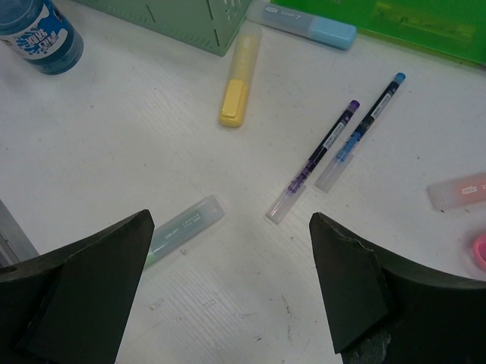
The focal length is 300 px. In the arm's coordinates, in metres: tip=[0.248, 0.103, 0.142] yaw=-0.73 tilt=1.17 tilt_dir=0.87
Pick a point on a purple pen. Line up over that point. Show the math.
Purple pen: at (292, 192)
Spot straight below the gripper: (247, 243)
Gap right in the image ≈ 0.042 m
Gap up in the image ≈ 0.046 m
Image right, in the arm's axes = (cos(yaw), sin(yaw)) = (cos(-0.73), sin(-0.73)) = (0.745, -0.667)
Image up, in the arm's axes = (-sin(yaw), cos(yaw)) = (0.667, 0.745)
Move = gap right · image right + gap up · image up = 0.042 · (0.745, -0.667) + 0.046 · (0.667, 0.745) = (0.062, 0.006) m
Target = tip + move = (0.248, 0.103) + (0.062, 0.006) = (0.310, 0.109) m
Length of the move = √(0.062² + 0.006²) = 0.062 m
Lined up before moving (within 0.02 m)? 0.062 ≥ 0.02, so no
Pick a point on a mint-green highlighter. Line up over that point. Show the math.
Mint-green highlighter: at (203, 214)
Spot straight below the gripper: (247, 243)
Gap right in the image ≈ -0.042 m
Gap up in the image ≈ 0.027 m
Image right, in the arm's axes = (cos(yaw), sin(yaw)) = (cos(-0.73), sin(-0.73)) = (0.745, -0.667)
Image up, in the arm's axes = (-sin(yaw), cos(yaw)) = (0.667, 0.745)
Move = gap right · image right + gap up · image up = -0.042 · (0.745, -0.667) + 0.027 · (0.667, 0.745) = (-0.013, 0.048) m
Target = tip + move = (0.248, 0.103) + (-0.013, 0.048) = (0.235, 0.151) m
Length of the move = √((-0.013)² + 0.048²) = 0.050 m
Lined up before moving (within 0.02 m)? 0.050 ≥ 0.02, so no
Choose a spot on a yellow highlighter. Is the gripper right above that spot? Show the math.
Yellow highlighter: at (231, 114)
Spot straight below the gripper: (247, 243)
Gap right in the image ≈ -0.014 m
Gap up in the image ≈ 0.122 m
Image right, in the arm's axes = (cos(yaw), sin(yaw)) = (cos(-0.73), sin(-0.73)) = (0.745, -0.667)
Image up, in the arm's axes = (-sin(yaw), cos(yaw)) = (0.667, 0.745)
Move = gap right · image right + gap up · image up = -0.014 · (0.745, -0.667) + 0.122 · (0.667, 0.745) = (0.071, 0.100) m
Target = tip + move = (0.248, 0.103) + (0.071, 0.100) = (0.319, 0.203) m
Length of the move = √(0.071² + 0.100²) = 0.123 m
Lined up (within 0.02 m)? 0.123 ≥ 0.02, so no
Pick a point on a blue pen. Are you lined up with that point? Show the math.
Blue pen: at (339, 162)
Spot straight below the gripper: (247, 243)
Gap right in the image ≈ 0.087 m
Gap up in the image ≈ 0.075 m
Image right, in the arm's axes = (cos(yaw), sin(yaw)) = (cos(-0.73), sin(-0.73)) = (0.745, -0.667)
Image up, in the arm's axes = (-sin(yaw), cos(yaw)) = (0.667, 0.745)
Move = gap right · image right + gap up · image up = 0.087 · (0.745, -0.667) + 0.075 · (0.667, 0.745) = (0.115, -0.002) m
Target = tip + move = (0.248, 0.103) + (0.115, -0.002) = (0.363, 0.101) m
Length of the move = √(0.115² + (-0.002)²) = 0.115 m
Lined up (within 0.02 m)? 0.115 ≥ 0.02, so no
